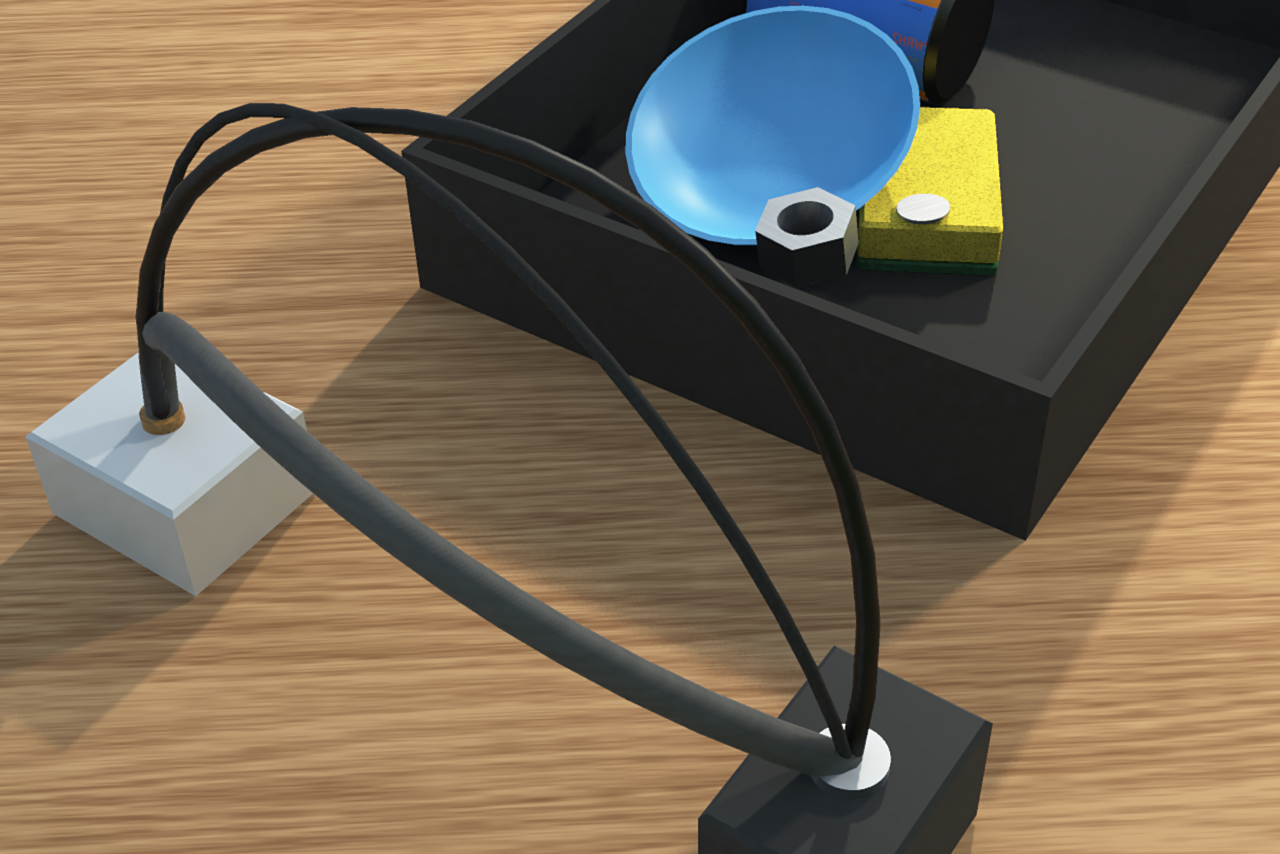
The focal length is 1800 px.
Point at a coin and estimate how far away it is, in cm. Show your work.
Position in the image: (923, 209)
Endpoints: (896, 209), (949, 209)
Size in pixels = 949 - 896 = 53 px
Real size: about 2.3 cm
Depth = focal length * real size / size in pixels = 1800 * 2.3 / 53 = 78.1 cm
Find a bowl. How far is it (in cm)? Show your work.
Position in the image: (771, 118)
Endpoints: (629, 169), (913, 73)
Size in pixels = sqrt((913 - 629)^2 + (169 - 73)^2) = 300 px
Real size: about 13.8 cm
Depth = focal length * real size / size in pixels = 1800 * 13.8 / 300 = 82.8 cm
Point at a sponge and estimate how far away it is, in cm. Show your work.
Position in the image: (953, 175)
Endpoints: (882, 188), (999, 193)
Size in pixels = sqrt((999 - 882)^2 + (193 - 188)^2) = 117 px
Real size: about 5.3 cm
Depth = focal length * real size / size in pixels = 1800 * 5.3 / 117 = 81.5 cm
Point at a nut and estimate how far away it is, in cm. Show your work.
Position in the image: (807, 237)
Endpoints: (758, 249), (856, 225)
Size in pixels = sqrt((856 - 758)^2 + (249 - 225)^2) = 101 px
Real size: about 4.3 cm
Depth = focal length * real size / size in pixels = 1800 * 4.3 / 101 = 76.6 cm
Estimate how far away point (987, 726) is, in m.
0.569
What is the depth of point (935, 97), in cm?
89.8
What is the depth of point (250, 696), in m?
0.652
